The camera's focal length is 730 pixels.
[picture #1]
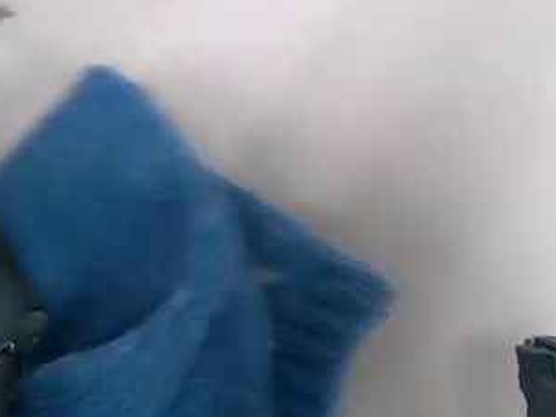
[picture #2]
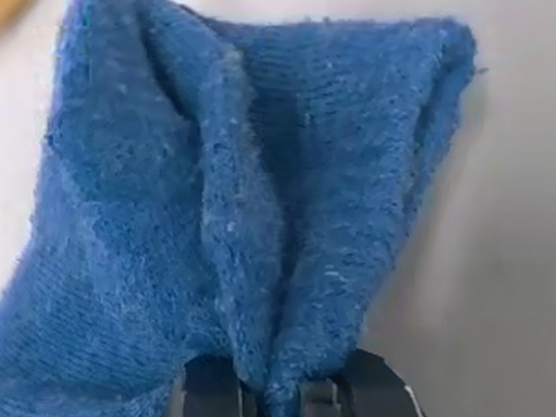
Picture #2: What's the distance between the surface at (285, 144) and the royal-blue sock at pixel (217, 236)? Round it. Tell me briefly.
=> Just about 3 centimetres.
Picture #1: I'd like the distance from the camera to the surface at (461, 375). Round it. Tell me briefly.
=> Close to 12 centimetres.
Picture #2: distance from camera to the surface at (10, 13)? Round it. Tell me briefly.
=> Maybe 24 centimetres.
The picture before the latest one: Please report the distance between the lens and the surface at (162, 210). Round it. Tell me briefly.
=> Maybe 12 centimetres.
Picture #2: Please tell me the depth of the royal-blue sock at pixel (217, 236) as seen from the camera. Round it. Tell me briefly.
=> It's about 9 centimetres away.
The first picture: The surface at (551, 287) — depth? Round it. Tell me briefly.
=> Roughly 13 centimetres.
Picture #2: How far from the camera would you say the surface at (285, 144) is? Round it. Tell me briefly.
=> 11 centimetres from the camera.
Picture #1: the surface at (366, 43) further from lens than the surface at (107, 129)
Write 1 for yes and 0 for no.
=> 1
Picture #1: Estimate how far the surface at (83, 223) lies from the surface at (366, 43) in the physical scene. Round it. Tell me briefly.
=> approx 7 centimetres
